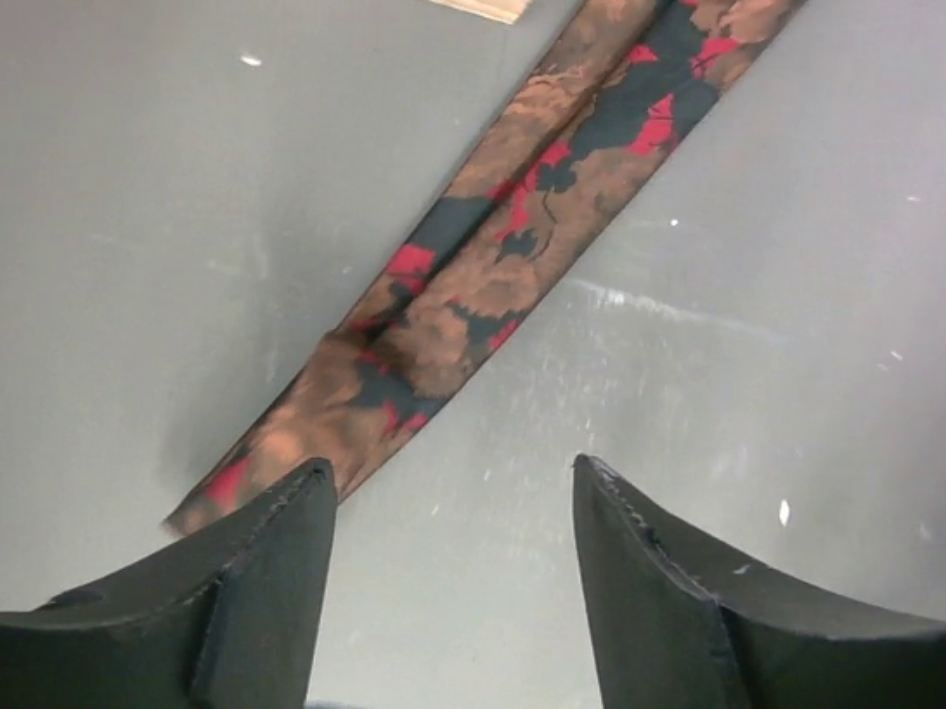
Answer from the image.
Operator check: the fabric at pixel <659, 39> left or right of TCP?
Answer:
Right, no doubt.
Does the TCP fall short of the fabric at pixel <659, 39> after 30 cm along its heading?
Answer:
nope
